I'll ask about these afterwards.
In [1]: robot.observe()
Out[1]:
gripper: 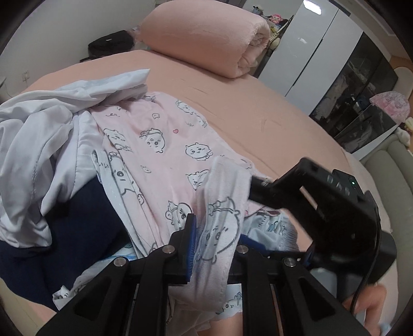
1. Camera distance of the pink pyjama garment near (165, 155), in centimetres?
22.3 cm
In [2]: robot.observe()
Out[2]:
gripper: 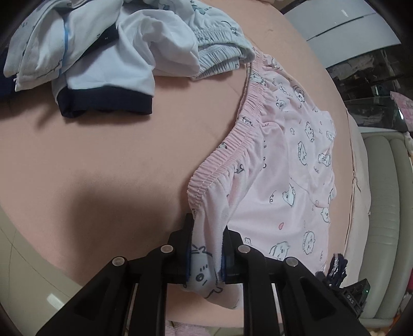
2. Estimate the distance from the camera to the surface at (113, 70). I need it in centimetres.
7.4 cm
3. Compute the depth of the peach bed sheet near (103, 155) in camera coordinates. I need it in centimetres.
9.1 cm
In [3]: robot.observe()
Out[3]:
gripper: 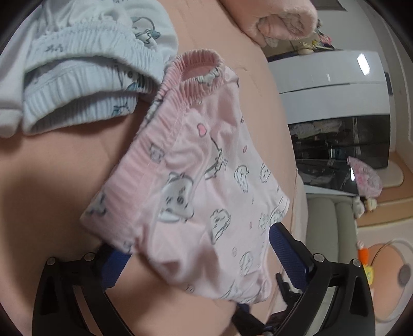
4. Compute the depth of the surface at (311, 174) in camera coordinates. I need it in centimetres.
190.4 cm
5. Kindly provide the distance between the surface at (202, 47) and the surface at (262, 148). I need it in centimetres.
32.8 cm
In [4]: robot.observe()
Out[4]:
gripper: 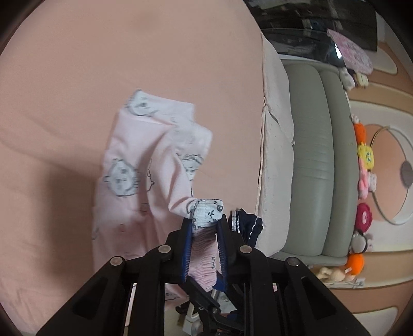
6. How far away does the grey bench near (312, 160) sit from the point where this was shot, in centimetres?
79.3 cm
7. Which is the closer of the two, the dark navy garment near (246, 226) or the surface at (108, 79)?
the surface at (108, 79)
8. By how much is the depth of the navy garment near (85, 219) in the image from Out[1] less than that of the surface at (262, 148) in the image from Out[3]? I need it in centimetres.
36.1 cm
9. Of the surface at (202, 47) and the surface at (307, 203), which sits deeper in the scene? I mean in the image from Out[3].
the surface at (307, 203)
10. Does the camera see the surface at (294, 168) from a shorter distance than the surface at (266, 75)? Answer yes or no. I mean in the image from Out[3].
no
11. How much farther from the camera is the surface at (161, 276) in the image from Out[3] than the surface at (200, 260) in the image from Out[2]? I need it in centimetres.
4.9 cm
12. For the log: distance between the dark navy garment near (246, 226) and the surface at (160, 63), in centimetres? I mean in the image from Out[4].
38.7 cm
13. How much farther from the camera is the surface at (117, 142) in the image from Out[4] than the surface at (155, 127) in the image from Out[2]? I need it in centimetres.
2.8 cm
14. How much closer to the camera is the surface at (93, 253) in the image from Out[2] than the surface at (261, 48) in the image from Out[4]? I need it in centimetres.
55.8 cm
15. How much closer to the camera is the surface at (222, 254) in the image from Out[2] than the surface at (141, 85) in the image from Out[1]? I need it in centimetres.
14.0 cm
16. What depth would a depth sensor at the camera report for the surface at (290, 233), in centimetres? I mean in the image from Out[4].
79.0 cm
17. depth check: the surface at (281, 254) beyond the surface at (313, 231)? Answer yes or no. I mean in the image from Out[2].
no
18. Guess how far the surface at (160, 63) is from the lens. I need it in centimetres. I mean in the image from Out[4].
17.9 cm
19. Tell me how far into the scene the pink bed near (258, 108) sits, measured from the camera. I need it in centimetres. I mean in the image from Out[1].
54.2 cm
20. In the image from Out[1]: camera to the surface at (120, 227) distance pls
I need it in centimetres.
9.2 cm
